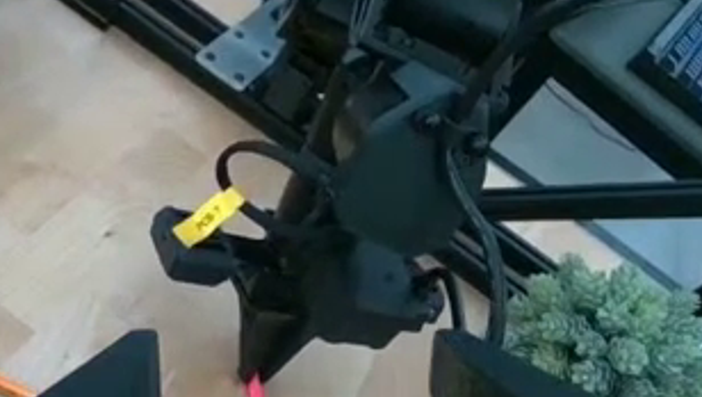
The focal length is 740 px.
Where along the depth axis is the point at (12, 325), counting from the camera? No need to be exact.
About 40 cm from the camera.

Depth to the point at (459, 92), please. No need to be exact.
Roughly 34 cm from the viewpoint.

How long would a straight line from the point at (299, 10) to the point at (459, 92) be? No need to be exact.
Estimated: 28 cm.

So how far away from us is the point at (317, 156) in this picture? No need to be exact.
Around 41 cm.

